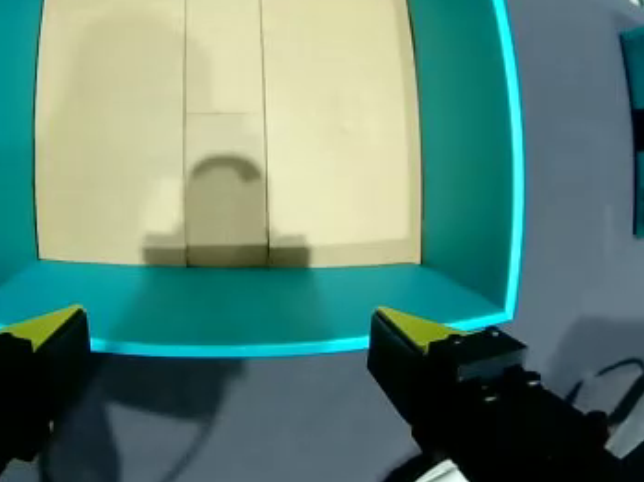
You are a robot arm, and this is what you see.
The actual distance between the surface at column 349, row 324 and the surface at column 480, row 294 is close to 0.11 metres.
A string stretched from the surface at column 115, row 224 to the surface at column 155, row 442 would measure 0.24 metres.
In camera coordinates, the surface at column 135, row 93 has a depth of 0.28 metres.
